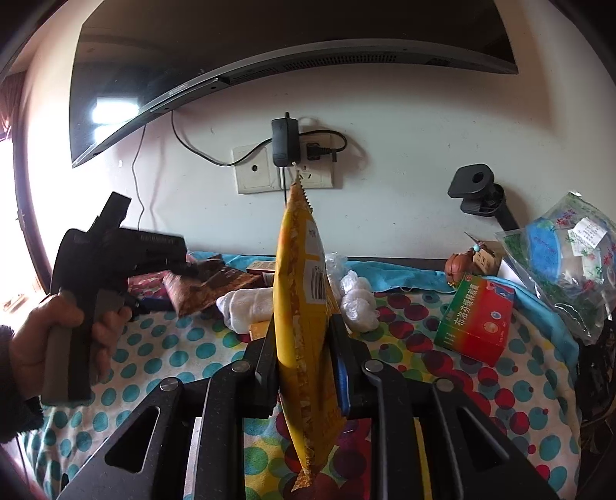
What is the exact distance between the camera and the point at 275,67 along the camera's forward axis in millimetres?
240

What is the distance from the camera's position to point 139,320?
0.27 metres

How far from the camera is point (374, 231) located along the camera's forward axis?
14.82 inches

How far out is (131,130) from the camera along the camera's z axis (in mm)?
343

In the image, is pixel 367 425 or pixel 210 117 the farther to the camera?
pixel 210 117

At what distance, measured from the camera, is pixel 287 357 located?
0.08 m

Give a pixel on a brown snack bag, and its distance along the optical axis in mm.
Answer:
(204, 285), 260 mm

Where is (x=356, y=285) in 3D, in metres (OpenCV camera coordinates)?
(0.052, 0.027, 0.245)

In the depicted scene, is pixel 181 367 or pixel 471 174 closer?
pixel 181 367

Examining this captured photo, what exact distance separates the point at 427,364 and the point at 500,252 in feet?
0.77

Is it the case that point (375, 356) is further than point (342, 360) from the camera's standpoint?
Yes

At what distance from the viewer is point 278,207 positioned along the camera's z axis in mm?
398

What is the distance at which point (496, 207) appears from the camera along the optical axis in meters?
0.24

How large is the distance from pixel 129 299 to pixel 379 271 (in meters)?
0.32

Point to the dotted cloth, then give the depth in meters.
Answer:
[162, 358], 0.211 meters

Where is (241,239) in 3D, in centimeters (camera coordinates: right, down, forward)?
(-12.5, -3.9, 44.3)

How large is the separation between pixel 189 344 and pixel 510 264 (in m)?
0.43

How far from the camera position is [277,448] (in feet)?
0.42

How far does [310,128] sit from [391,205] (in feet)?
0.57

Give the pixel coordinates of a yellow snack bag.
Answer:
(304,308)
